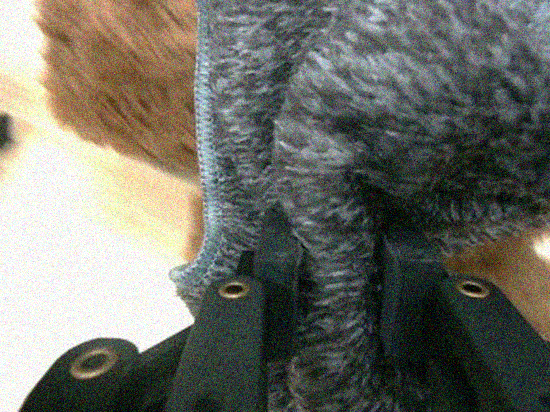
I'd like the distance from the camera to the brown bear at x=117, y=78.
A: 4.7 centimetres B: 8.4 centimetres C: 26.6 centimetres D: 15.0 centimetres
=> D
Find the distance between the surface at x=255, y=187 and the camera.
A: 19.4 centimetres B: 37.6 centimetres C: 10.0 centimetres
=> C
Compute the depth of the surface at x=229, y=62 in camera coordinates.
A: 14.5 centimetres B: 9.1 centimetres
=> B
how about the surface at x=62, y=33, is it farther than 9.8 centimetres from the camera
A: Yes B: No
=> A
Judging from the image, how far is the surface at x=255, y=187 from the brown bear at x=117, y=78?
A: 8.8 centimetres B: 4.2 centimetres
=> A
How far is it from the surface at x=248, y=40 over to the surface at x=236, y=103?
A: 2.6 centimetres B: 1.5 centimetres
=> B
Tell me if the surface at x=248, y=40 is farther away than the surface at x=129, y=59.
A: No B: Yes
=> A
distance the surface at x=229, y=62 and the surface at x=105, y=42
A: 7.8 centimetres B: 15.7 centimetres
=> A
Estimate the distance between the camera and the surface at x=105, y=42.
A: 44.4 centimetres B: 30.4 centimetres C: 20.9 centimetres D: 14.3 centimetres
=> D
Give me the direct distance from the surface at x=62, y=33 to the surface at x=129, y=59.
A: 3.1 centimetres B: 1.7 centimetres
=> A
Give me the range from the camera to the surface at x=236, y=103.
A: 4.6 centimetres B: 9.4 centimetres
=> B
